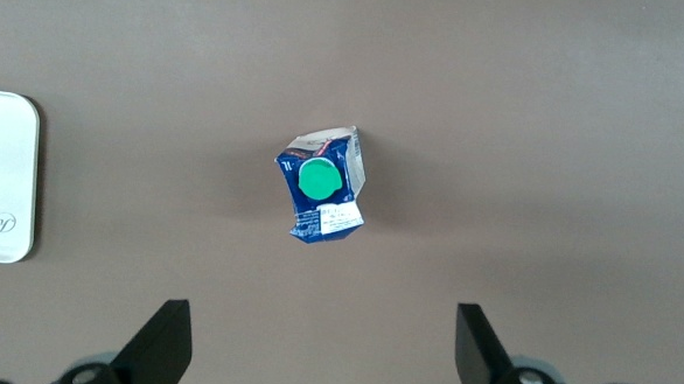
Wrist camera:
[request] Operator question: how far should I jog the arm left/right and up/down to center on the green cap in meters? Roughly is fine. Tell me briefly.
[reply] Move 0.02 metres to the left and 0.01 metres up.
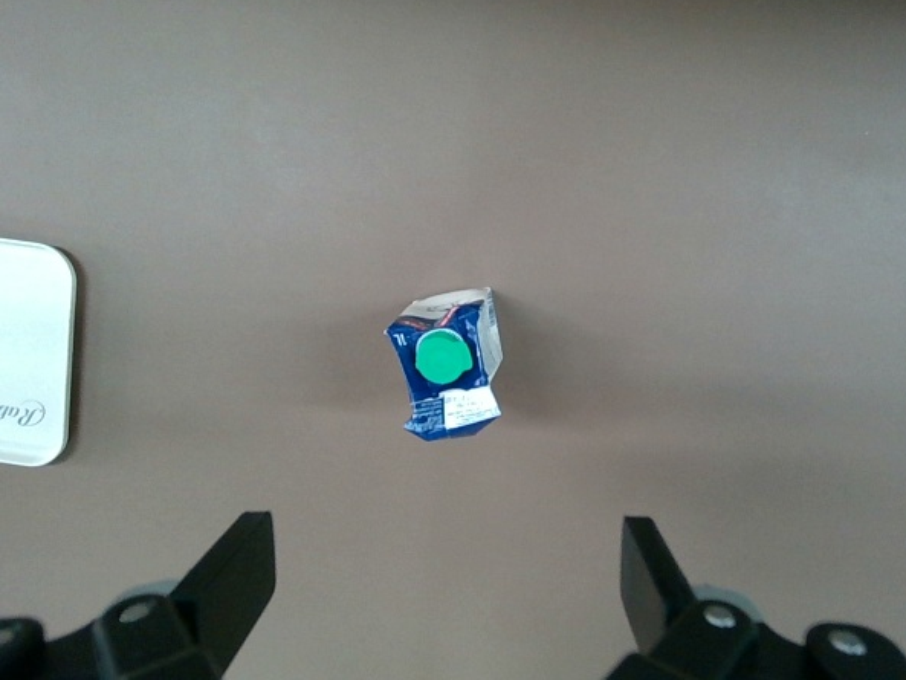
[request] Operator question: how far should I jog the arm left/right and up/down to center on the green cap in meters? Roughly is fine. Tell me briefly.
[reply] Move 0.02 metres to the left and 0.01 metres up.
